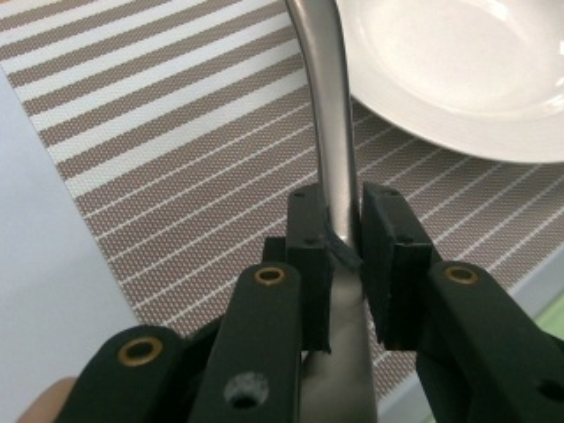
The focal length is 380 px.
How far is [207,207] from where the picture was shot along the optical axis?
18.8cm

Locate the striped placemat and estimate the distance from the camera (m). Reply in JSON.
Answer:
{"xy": [159, 159], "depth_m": 0.198}

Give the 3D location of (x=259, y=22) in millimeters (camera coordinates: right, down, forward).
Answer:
(-14, -120, 242)

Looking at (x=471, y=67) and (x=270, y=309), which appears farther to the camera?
(x=471, y=67)

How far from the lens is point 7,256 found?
0.573ft

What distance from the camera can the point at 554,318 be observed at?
16.7 cm

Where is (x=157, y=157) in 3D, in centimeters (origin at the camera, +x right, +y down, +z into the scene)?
(-6.3, -2.7, 19.8)

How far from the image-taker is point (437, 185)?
0.647 feet

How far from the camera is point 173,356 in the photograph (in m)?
0.058

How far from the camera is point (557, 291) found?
0.174m

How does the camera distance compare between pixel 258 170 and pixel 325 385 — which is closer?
pixel 325 385

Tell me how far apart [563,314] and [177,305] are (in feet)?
0.574

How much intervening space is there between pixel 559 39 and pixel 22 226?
31.7 centimetres

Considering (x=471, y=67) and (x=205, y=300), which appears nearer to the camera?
(x=205, y=300)

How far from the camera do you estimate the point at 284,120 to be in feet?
0.691

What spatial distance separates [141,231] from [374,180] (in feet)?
0.384

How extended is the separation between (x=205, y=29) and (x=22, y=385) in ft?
0.676

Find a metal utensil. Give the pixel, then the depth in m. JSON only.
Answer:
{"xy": [330, 133], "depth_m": 0.101}

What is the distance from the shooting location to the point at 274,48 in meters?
0.233

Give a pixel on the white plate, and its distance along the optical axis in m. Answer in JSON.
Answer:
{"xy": [503, 71], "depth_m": 0.225}
